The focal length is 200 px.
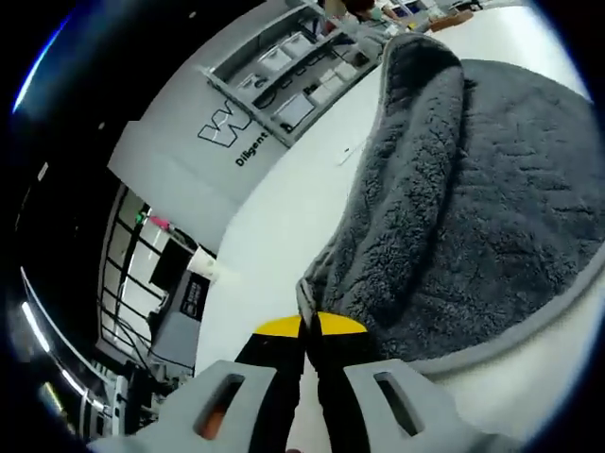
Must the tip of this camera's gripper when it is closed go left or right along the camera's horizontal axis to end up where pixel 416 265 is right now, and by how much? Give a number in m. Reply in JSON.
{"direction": "right", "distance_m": 0.061}

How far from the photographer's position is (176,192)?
7.113 ft

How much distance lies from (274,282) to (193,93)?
282.2 cm

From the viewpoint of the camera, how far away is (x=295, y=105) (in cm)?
193.8

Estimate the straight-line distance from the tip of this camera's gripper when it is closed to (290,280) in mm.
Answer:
99

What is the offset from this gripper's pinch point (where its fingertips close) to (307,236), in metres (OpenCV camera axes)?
(0.005, -0.037, 0.130)

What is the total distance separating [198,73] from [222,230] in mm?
2248

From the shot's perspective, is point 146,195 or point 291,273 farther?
point 146,195

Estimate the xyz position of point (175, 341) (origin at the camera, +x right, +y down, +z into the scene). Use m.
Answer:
(-1.372, 1.213, 1.499)

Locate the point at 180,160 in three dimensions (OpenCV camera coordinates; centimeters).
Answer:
(-161.1, -83.1, 209.0)

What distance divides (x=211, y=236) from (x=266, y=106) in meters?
1.86

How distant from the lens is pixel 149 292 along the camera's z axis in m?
3.05

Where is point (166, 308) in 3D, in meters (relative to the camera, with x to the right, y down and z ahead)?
(-1.486, 0.880, 1.616)

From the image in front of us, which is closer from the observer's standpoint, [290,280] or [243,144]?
[290,280]

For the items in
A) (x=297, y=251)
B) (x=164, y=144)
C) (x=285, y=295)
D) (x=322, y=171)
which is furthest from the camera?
(x=164, y=144)

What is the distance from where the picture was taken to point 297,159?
58.6 centimetres

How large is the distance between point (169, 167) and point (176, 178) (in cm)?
18.6

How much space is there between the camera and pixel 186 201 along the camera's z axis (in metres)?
2.25

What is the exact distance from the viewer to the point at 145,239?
2.75 metres

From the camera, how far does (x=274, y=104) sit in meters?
2.21

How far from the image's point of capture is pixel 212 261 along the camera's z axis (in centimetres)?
48.9

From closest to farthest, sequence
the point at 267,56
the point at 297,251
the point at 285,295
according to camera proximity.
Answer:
the point at 285,295 < the point at 297,251 < the point at 267,56

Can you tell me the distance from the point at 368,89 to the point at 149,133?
2730 millimetres

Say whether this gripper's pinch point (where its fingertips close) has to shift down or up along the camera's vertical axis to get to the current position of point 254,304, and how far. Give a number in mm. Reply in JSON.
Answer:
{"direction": "down", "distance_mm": 57}

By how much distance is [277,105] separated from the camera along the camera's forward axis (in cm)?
223.0

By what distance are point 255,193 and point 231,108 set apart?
6.694 ft

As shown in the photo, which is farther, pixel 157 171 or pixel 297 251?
pixel 157 171
